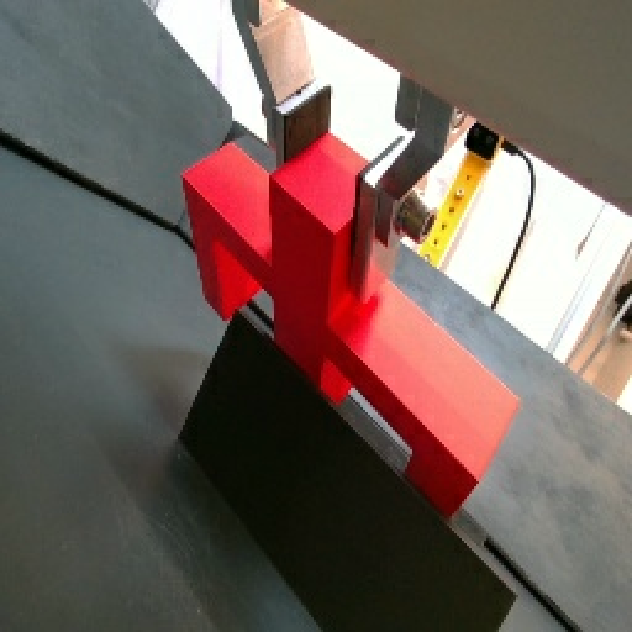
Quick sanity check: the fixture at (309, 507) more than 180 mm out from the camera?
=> nope
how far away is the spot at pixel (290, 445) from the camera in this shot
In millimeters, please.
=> 141 mm or so.
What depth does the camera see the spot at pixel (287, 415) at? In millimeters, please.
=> Close to 142 mm.
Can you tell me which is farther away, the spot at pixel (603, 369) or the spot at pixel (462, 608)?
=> The spot at pixel (603, 369) is the more distant one.
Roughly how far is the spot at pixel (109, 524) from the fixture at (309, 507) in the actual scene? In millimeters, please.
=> Roughly 63 mm.
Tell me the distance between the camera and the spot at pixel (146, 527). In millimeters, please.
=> 117 mm.
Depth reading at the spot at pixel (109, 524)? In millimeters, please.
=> Approximately 109 mm.
